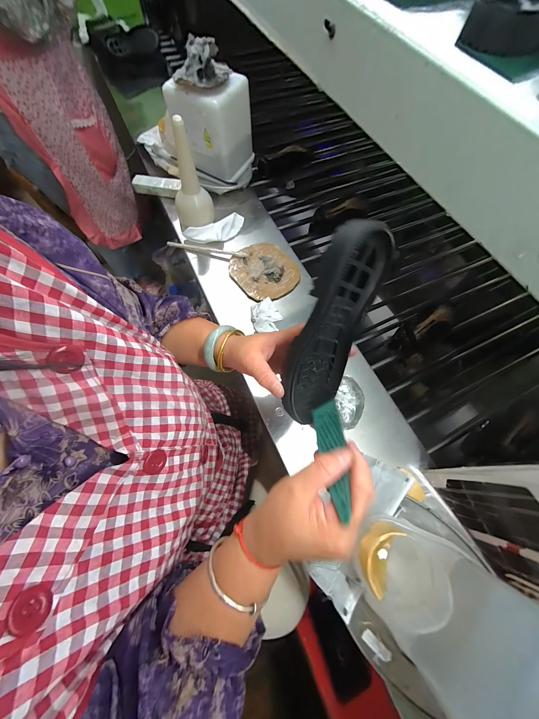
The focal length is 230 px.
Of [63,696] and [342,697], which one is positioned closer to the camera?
[63,696]

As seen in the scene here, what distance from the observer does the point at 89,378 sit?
21.2cm

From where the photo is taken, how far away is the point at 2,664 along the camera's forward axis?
13.5 centimetres

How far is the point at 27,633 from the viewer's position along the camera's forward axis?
144mm

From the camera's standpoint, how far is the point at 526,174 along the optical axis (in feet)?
0.666

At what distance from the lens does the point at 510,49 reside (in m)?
0.269

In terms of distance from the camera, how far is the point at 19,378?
16.9 centimetres

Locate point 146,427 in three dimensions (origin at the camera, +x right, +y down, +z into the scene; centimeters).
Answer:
(-12.8, 7.0, 24.3)

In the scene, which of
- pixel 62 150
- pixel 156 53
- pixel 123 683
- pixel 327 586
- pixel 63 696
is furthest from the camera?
pixel 156 53

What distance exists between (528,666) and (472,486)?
176mm

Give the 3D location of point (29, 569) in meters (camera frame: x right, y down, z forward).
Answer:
(-0.161, 0.141, 0.158)

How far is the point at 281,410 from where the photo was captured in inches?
17.03

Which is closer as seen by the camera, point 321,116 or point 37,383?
point 37,383

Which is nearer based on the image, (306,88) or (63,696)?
(63,696)

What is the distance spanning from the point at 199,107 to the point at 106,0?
81.6cm

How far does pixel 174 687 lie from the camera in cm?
17.6

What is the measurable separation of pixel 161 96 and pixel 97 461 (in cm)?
153.3

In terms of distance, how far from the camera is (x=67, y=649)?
152 millimetres

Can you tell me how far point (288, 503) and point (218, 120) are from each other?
747 mm

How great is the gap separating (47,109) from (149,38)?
592 millimetres

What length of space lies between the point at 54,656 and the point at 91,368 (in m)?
0.190

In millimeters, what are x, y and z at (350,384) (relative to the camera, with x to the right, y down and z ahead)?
(136, 42, 393)

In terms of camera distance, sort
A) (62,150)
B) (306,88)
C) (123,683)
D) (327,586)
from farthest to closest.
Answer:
(62,150)
(306,88)
(327,586)
(123,683)
